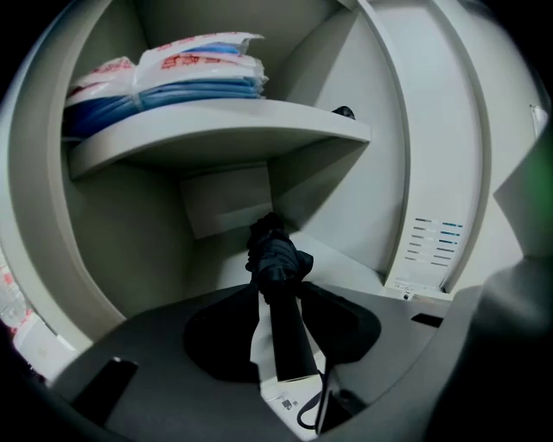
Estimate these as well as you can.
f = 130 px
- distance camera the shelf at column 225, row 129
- Around 67mm
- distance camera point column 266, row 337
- Around 121mm
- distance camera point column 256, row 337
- Around 118mm
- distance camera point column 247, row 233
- Around 408mm
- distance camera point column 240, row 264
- Around 267mm
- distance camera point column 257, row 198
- Around 468mm
